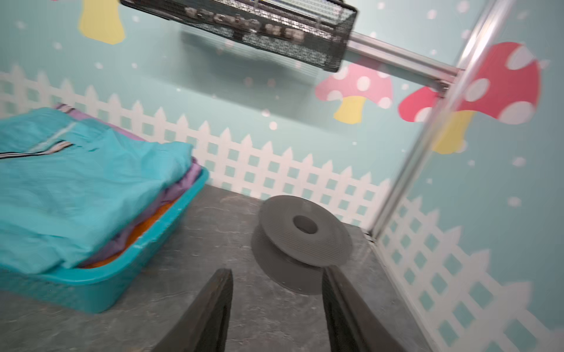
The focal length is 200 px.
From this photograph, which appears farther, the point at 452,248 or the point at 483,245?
the point at 452,248

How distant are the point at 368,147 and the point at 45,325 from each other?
66.0 cm

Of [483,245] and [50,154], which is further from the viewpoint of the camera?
[483,245]

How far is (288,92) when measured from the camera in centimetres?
51.8

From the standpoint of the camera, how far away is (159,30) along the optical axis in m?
0.475

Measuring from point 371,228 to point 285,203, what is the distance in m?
0.351

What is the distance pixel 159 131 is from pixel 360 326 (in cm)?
62.9

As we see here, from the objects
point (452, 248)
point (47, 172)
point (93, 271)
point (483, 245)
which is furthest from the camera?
point (452, 248)

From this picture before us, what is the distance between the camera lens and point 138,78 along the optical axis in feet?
1.674

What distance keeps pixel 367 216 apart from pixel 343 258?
0.319 meters

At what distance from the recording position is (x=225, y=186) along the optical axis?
607 millimetres

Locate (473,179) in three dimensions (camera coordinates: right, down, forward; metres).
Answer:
(0.388, 0.012, 0.391)

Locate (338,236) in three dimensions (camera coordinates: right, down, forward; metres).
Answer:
(0.129, 0.127, 0.420)

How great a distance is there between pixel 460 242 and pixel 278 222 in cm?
35.5

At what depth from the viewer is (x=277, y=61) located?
19.50 inches

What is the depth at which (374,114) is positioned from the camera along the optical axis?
1.751ft

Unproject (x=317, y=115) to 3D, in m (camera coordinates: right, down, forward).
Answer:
(0.107, -0.145, 0.536)

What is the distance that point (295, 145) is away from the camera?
0.563 meters

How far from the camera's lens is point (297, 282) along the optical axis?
34.5cm

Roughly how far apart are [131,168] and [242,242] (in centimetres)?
24.0

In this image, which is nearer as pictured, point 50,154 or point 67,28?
point 50,154

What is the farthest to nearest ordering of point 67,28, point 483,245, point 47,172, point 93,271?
point 67,28, point 483,245, point 47,172, point 93,271

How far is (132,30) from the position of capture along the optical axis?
0.476 meters
